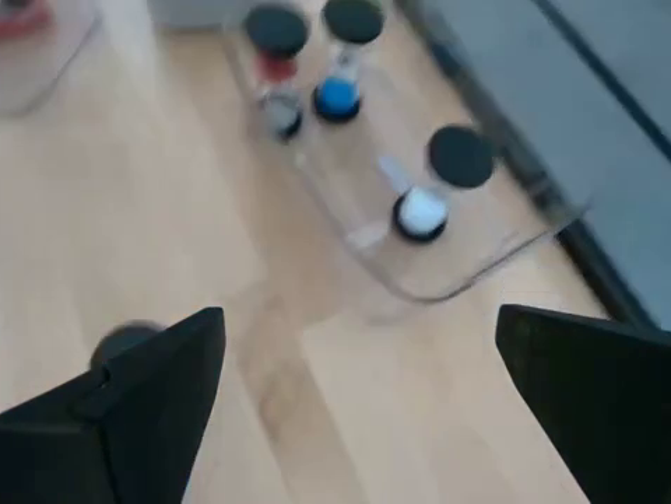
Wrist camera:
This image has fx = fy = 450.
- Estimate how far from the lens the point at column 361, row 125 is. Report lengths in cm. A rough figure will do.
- Around 42 centimetres.
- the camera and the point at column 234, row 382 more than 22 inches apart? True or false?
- False.
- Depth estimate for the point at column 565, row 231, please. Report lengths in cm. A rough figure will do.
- It's roughly 40 centimetres from the lens.
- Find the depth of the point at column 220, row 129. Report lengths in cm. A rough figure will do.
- About 40 centimetres from the camera.
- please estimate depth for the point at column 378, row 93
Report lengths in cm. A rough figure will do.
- The depth is 44 centimetres.
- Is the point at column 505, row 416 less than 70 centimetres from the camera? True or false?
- True.
